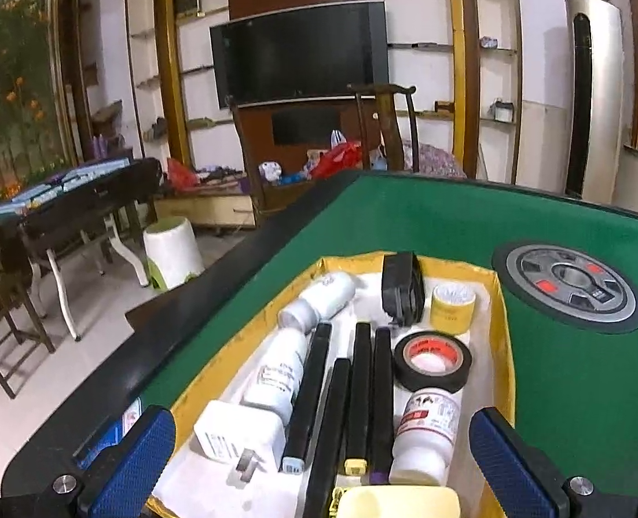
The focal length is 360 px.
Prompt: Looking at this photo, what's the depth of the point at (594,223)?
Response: 0.551 meters

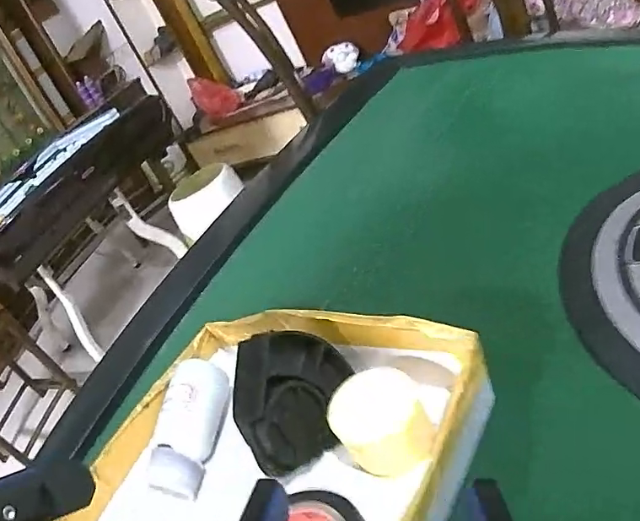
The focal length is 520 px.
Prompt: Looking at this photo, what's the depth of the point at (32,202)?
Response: 1.450 meters

